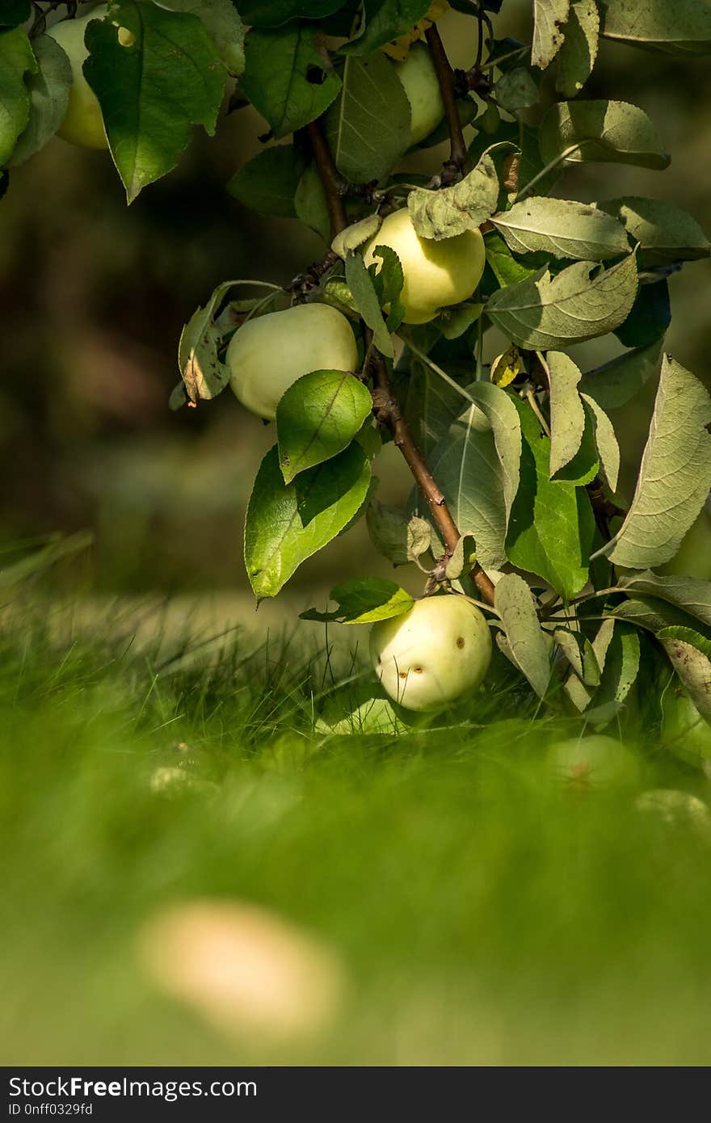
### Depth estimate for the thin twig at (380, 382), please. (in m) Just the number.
0.860

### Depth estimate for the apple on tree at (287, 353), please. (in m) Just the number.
0.817

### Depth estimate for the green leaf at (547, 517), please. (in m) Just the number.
0.846

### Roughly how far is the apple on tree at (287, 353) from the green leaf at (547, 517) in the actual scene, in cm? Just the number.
14.3

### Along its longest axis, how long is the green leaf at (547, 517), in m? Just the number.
0.094

